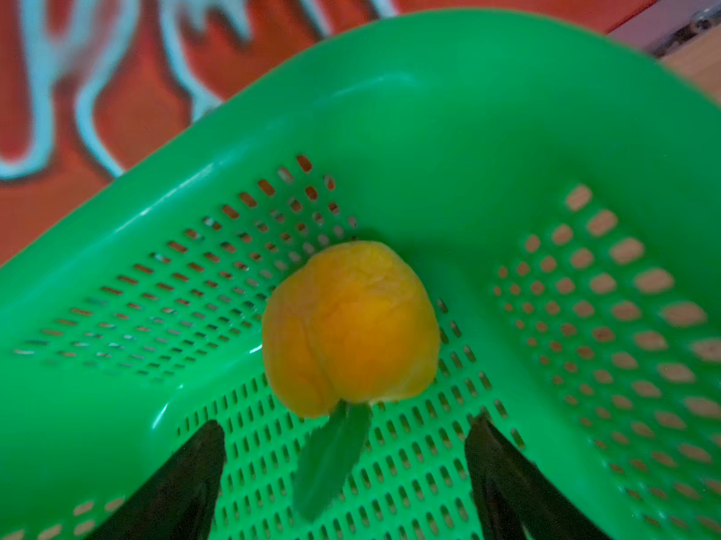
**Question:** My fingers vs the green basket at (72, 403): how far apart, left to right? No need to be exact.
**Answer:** Left 13 cm

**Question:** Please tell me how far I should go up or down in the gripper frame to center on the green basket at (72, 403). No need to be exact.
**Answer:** Down 3 cm

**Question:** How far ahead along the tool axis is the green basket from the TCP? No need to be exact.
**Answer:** 3 cm

